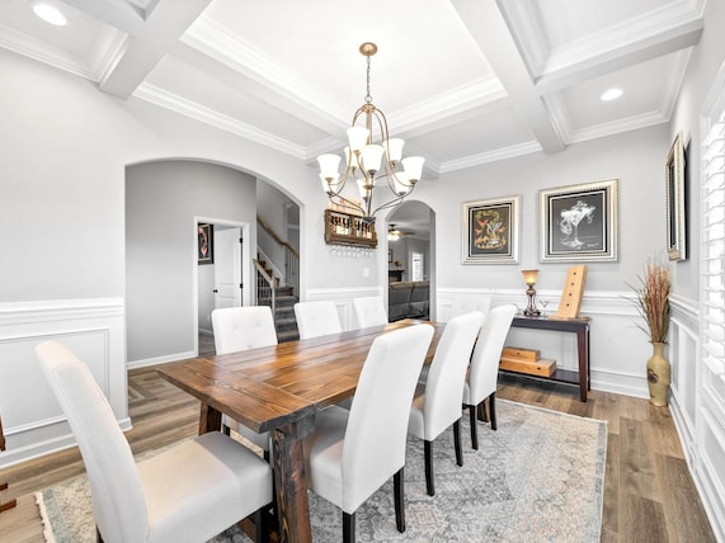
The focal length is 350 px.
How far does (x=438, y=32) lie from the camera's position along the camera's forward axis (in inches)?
82.0

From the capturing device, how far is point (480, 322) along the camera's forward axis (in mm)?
1930

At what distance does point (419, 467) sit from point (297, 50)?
105 inches

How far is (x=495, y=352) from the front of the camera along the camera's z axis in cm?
234

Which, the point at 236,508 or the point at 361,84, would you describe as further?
the point at 361,84

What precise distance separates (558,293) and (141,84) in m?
4.15

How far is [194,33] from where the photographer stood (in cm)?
197

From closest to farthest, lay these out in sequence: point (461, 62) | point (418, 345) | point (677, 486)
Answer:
point (418, 345)
point (677, 486)
point (461, 62)

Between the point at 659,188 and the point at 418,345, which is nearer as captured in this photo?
the point at 418,345

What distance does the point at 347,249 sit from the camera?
4622 millimetres

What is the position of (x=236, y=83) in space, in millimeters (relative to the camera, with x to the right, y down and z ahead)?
(-850, -1272, 2369)

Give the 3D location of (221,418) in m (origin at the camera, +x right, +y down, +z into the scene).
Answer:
(-0.75, 0.78, 1.87)

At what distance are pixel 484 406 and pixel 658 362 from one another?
61.6 inches

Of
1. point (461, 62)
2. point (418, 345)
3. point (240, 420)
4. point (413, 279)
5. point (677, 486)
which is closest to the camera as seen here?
point (240, 420)

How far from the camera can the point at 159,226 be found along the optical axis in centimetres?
464

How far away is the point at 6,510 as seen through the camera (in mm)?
1679

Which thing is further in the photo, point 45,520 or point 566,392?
point 566,392

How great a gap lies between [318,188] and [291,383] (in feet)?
10.2

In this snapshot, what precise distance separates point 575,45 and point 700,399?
2.10 metres

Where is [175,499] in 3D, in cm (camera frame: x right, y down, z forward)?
(-58, 71, 109)

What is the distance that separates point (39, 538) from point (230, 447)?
99 cm

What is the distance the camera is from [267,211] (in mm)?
7774

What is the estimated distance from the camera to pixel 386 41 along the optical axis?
7.06 ft
